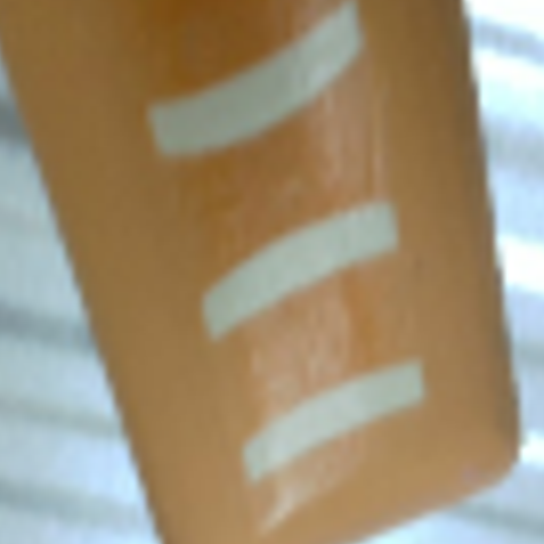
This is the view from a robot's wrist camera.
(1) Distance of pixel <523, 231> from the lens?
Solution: 25.1 cm
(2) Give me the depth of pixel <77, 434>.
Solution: 25.2 cm
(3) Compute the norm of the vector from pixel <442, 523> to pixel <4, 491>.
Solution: 11.6 cm
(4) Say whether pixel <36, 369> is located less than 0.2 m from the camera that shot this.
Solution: no
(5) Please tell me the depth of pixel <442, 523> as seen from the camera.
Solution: 27.1 cm
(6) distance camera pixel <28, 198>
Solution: 23.4 cm
